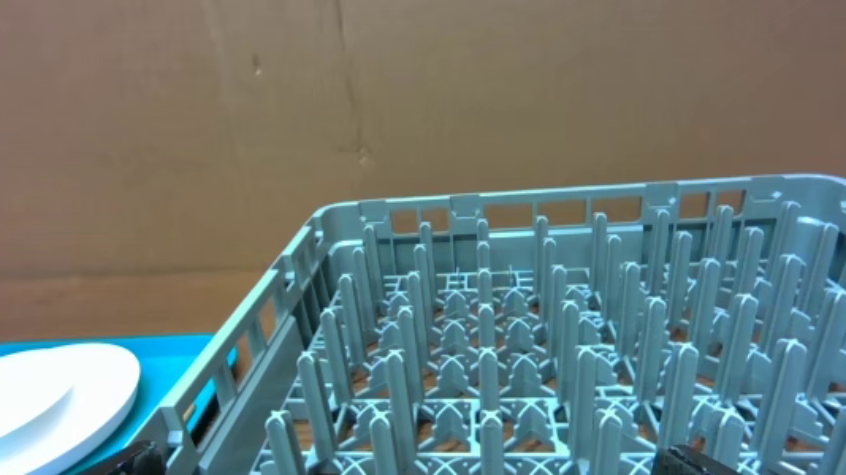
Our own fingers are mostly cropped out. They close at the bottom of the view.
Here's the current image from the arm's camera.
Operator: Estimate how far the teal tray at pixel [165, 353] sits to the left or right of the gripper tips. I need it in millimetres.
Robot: Left: 228 millimetres.
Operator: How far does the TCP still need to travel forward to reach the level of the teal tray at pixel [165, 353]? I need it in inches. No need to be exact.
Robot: 13 inches.
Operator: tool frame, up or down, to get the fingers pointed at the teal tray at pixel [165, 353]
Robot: Down.
